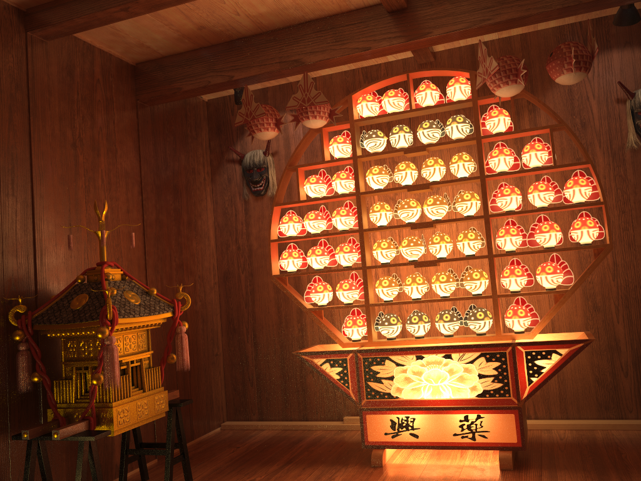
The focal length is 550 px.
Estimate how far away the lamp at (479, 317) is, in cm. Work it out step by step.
Endpoints: (466, 310), (490, 327)
Real span ≈ 16.5 cm
Span in pixels = sqrt((490 - 466)^2 + (327 - 310)^2) = 29 px
Depth = focal length * real span / span in pixels = 550 * 16.5 / 29 = 312.9 cm
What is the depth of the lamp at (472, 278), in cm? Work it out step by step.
Endpoints: (462, 272), (486, 288)
Real span ≈ 15.9 cm
Span in pixels = sqrt((486 - 462)^2 + (288 - 272)^2) = 29 px
Depth = focal length * real span / span in pixels = 550 * 15.9 / 29 = 301.6 cm
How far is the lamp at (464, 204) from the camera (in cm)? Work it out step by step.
Endpoints: (452, 203), (480, 203)
Real span ≈ 16.1 cm
Span in pixels = 480 - 452 = 28 px
Depth = focal length * real span / span in pixels = 550 * 16.1 / 28 = 316.2 cm
